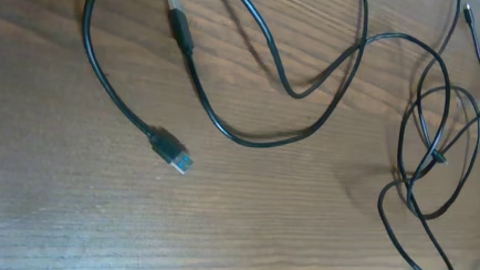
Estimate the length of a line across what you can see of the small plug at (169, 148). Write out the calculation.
True span ≈ 3.8 cm
Opposite edges: (151, 130), (188, 167)
Span in the image = sqrt((188 - 151)^2 + (167 - 130)^2) = 52 px
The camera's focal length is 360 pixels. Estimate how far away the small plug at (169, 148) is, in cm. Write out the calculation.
Distance from the camera = focal length * true span / span in the image = 360 * 3.8 / 52 = 26.3 cm
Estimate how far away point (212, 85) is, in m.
0.293
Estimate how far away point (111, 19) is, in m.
0.249
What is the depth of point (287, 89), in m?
0.329
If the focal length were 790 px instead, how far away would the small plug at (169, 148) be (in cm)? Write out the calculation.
Distance from the camera = focal length * true span / span in the image = 790 * 3.8 / 52 = 57.7 cm
